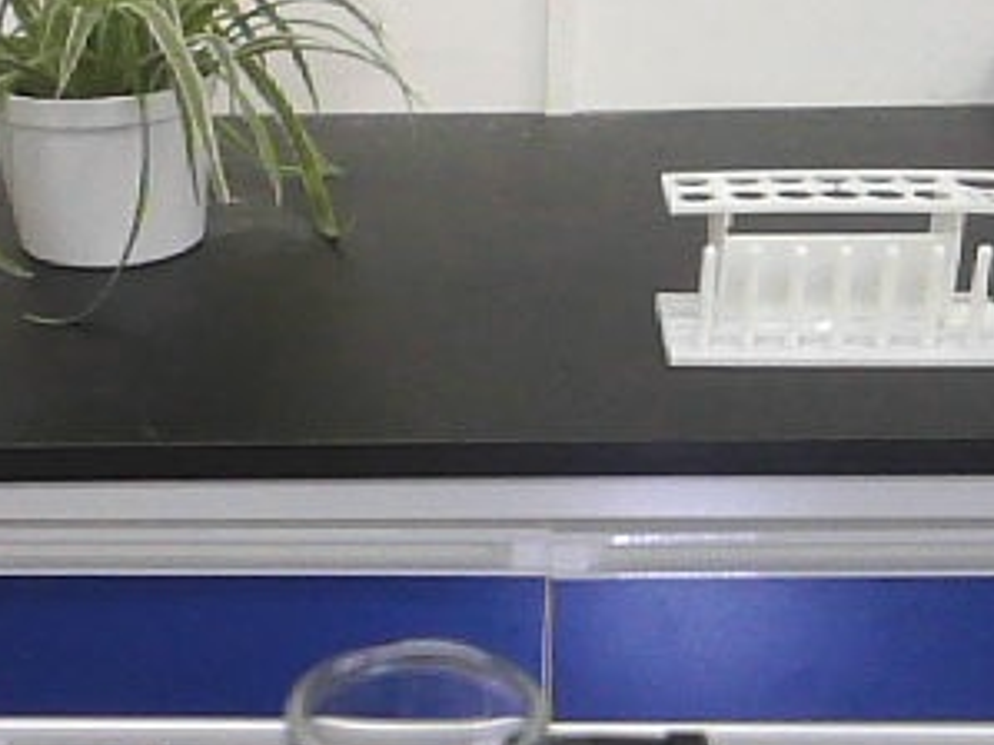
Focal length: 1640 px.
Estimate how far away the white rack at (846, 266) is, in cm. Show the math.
True span ≈ 12.0 cm
Edge pixels: (846, 171), (846, 364)
Span in pixels = 364 - 171 = 193 px
Depth = focal length · true span / span in pixels = 1640 · 12.0 / 193 = 102.0 cm
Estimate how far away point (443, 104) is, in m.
1.57
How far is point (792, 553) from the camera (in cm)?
98.0
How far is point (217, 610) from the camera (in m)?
1.01
